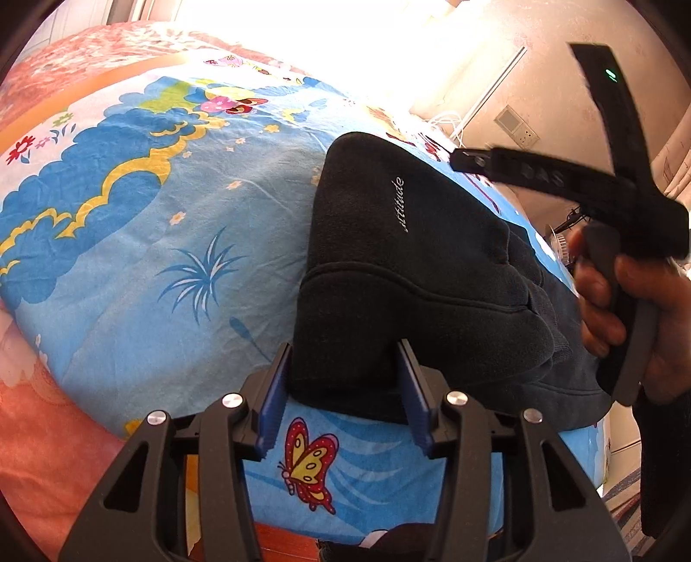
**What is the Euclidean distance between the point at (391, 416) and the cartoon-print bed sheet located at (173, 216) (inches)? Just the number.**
7.0

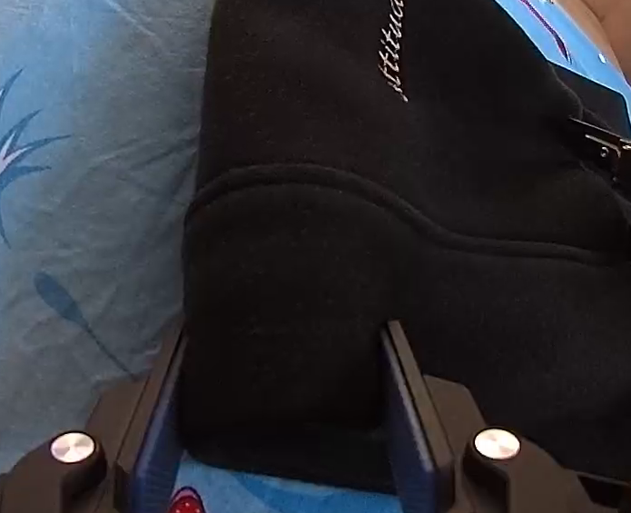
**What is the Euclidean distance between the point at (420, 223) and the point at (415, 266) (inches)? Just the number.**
0.5

